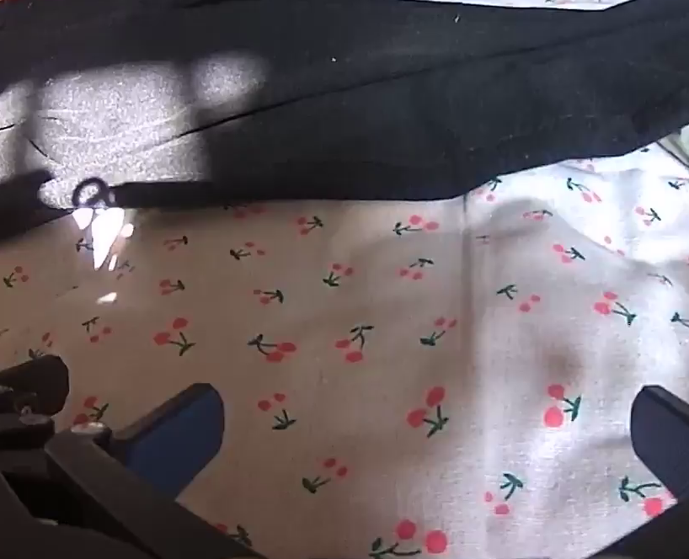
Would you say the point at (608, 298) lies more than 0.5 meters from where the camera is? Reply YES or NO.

NO

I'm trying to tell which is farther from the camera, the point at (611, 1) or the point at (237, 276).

the point at (611, 1)

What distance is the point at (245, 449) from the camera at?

0.183 meters

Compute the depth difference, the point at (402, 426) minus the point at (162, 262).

-0.077 meters

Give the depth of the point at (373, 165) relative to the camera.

0.280 meters

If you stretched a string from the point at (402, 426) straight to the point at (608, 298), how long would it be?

0.083 meters

